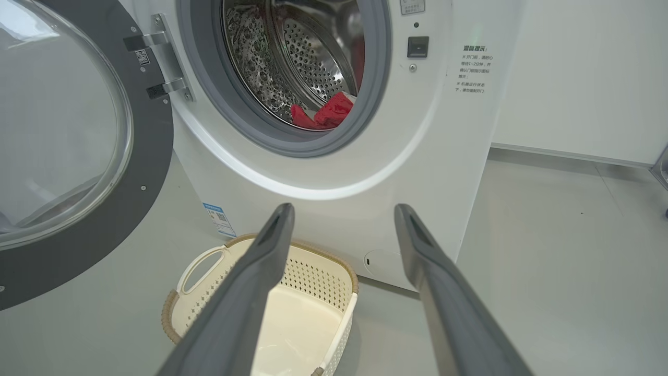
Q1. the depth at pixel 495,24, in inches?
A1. 9.0 in

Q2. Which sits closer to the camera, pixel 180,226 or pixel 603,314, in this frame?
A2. Pixel 603,314

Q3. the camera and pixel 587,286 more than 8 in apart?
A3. Yes

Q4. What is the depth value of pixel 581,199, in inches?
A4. 28.3 in

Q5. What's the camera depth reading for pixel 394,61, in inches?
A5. 11.7 in

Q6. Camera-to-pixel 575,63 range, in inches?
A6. 25.2 in

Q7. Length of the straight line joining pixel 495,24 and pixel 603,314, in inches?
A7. 22.4 in

